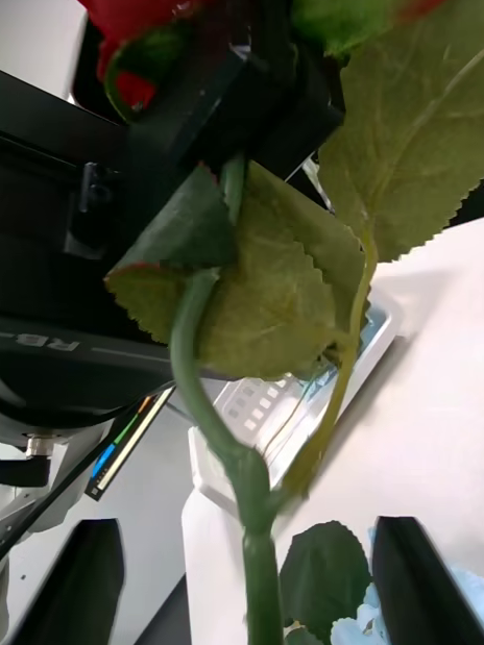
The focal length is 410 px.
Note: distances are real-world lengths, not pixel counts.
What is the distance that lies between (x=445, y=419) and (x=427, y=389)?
0.191 ft

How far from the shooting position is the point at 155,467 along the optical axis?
2430mm

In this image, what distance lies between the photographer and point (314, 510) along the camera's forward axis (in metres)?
0.499

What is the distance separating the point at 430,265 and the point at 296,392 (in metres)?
0.312

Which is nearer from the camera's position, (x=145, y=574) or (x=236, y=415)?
(x=236, y=415)

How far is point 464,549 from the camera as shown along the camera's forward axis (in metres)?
0.307

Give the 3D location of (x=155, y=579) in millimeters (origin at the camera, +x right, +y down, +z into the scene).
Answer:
(-530, 1591, 2482)

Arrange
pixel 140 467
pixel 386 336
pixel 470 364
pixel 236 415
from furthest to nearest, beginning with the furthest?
pixel 140 467 → pixel 236 415 → pixel 386 336 → pixel 470 364

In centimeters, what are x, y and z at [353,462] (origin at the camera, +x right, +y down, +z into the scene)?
(13.5, 16.9, 49.4)

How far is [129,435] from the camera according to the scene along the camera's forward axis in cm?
196.2

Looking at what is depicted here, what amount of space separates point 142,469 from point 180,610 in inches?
33.10

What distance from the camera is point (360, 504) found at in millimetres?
436

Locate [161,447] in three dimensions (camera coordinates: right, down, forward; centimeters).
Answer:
(-48.1, 74.7, 242.8)

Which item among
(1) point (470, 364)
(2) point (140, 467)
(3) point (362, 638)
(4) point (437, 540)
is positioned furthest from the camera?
(2) point (140, 467)

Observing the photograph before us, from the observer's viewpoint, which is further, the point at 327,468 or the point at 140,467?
the point at 140,467

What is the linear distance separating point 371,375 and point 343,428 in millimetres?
87

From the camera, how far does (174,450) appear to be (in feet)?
8.046

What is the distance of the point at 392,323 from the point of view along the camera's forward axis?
55.6 centimetres

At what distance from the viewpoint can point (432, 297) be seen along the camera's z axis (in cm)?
57.9

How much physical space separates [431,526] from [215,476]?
0.321 m

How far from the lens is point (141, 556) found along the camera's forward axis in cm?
244.9

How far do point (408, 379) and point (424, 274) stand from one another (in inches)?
8.57
